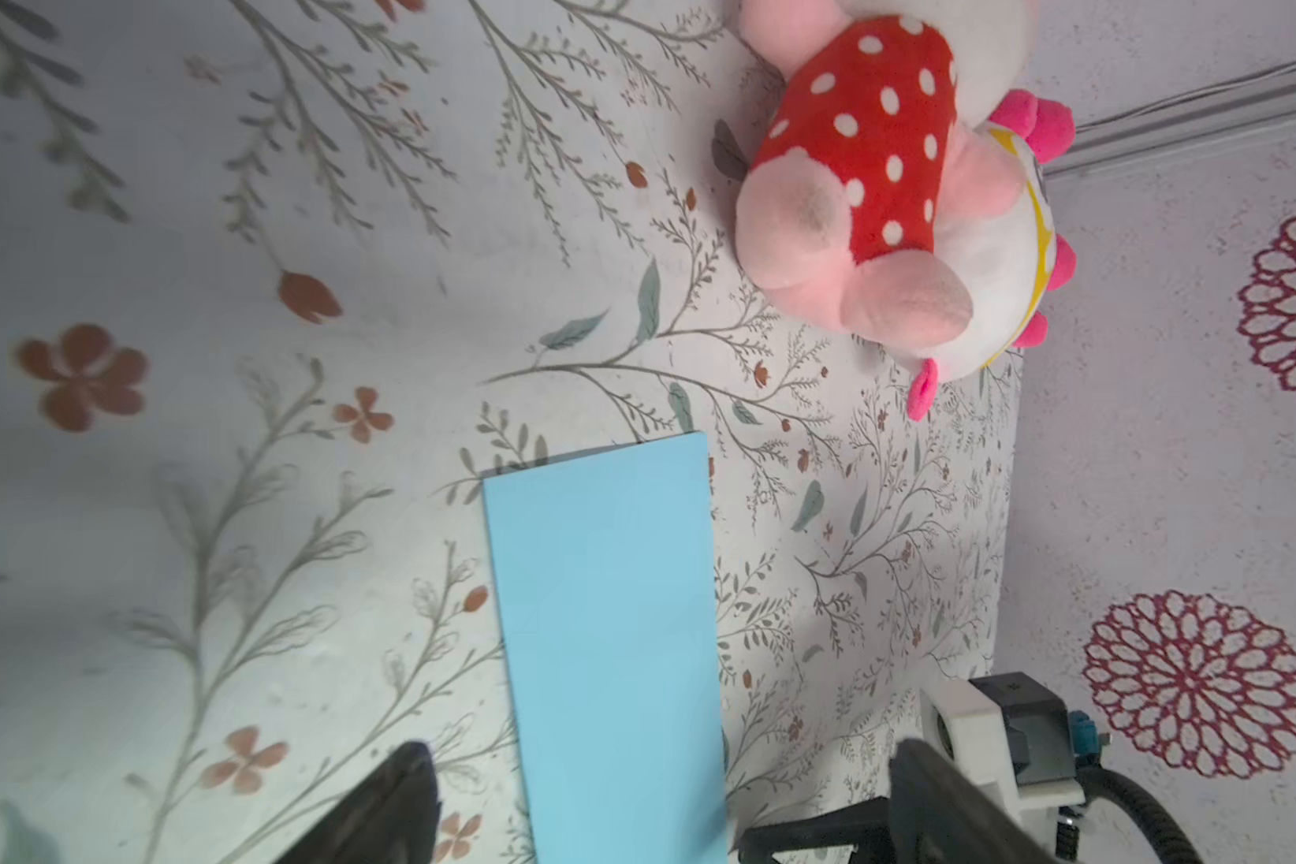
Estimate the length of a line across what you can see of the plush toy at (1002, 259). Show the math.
Real span ≈ 16.9 cm
Edges: (950, 380), (1068, 109)
Apparent span = √((1068 − 950)² + (380 − 109)²) = 296 px
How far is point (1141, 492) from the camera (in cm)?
57.0
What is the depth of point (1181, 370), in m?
0.552
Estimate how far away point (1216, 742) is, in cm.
52.7
